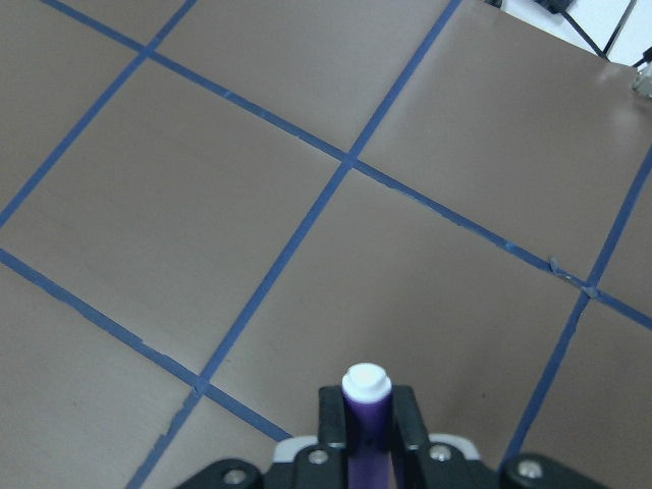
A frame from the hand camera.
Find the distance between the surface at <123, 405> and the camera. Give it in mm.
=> 382 millimeters.
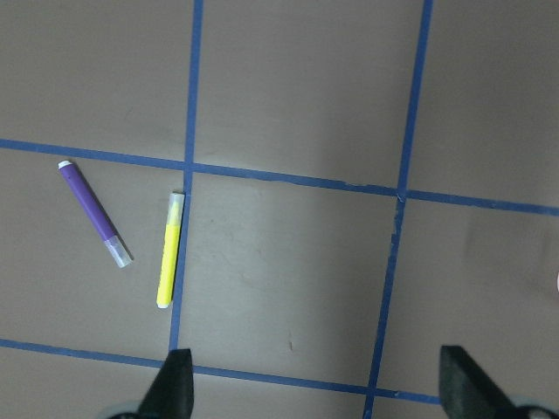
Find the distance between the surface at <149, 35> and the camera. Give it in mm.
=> 435 millimeters.
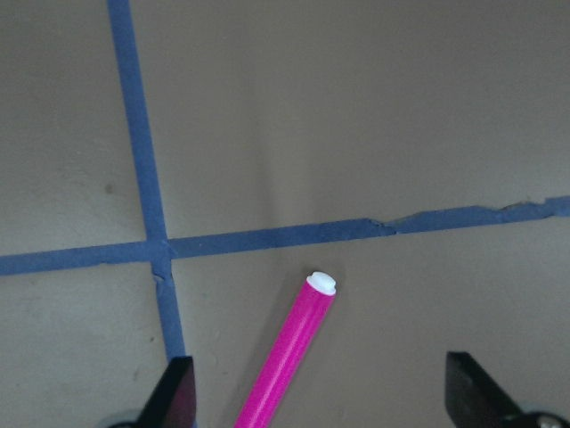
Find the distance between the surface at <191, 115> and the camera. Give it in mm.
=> 192 millimeters.
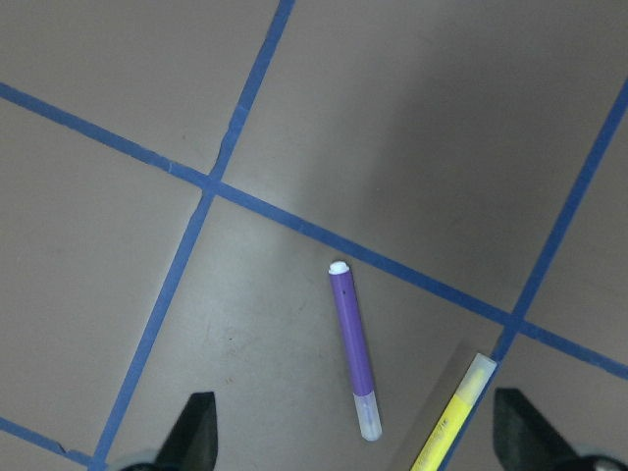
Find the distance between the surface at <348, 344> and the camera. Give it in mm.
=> 331 millimeters.
